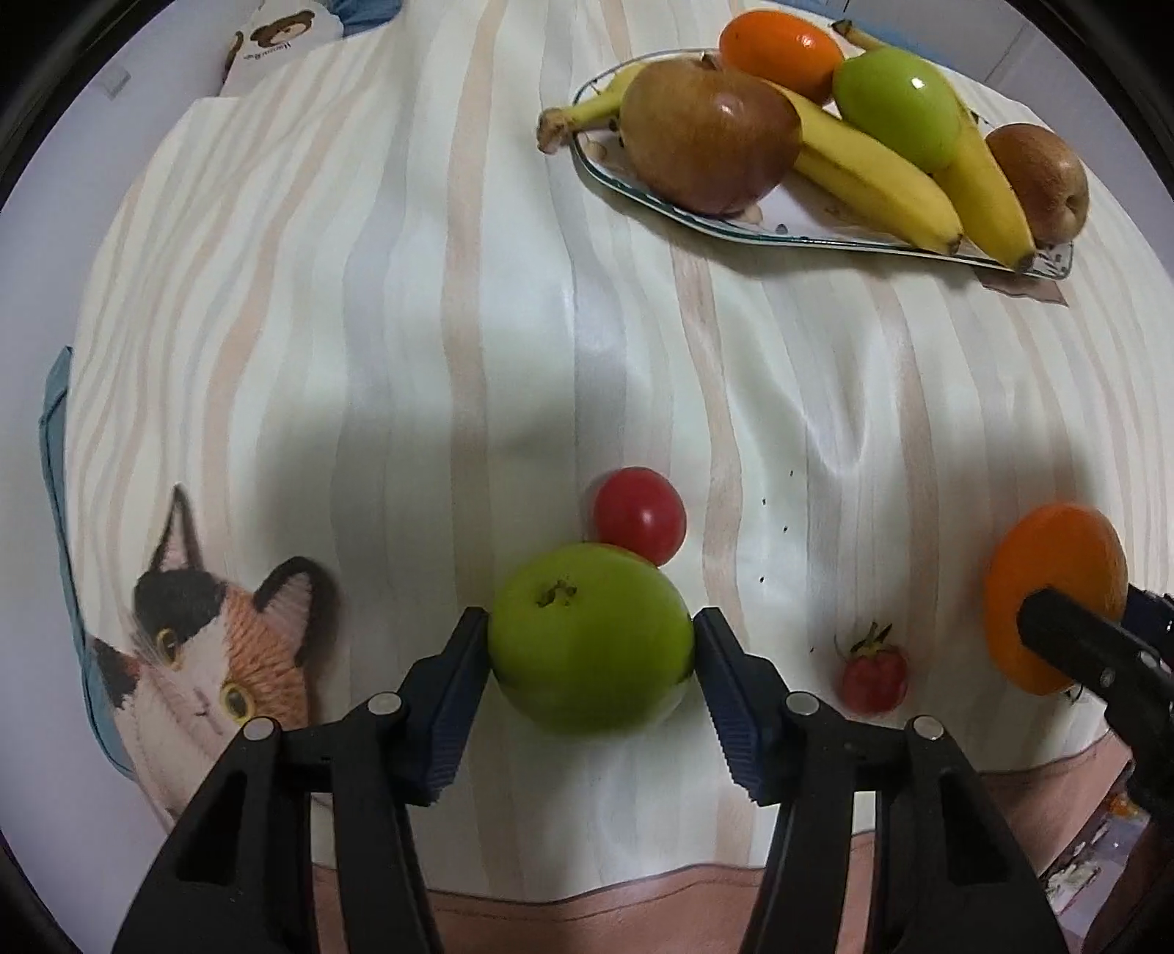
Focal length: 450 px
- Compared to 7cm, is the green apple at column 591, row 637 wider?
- no
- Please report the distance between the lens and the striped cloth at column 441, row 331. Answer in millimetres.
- The camera is 106mm from the striped cloth at column 441, row 331.
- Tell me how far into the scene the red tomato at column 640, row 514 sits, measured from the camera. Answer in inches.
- Looks like 4.3in.
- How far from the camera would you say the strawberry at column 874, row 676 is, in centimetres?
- I'd estimate 11.0cm.
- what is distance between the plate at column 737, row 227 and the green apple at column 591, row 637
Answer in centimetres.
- ~12.1cm
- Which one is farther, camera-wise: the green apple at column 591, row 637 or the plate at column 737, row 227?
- Probably the plate.
